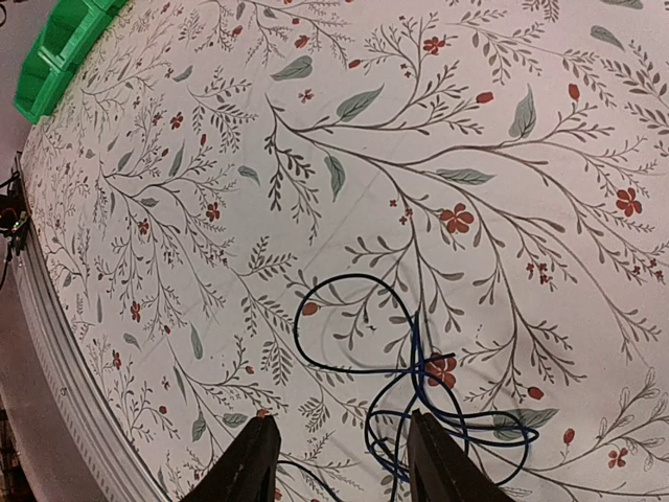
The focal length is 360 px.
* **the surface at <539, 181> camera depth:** 15.2 centimeters.
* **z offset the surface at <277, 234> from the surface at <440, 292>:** 4.5 centimeters.
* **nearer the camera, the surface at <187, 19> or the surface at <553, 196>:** The surface at <553, 196>.
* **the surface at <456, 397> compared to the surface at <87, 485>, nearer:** The surface at <456, 397>.
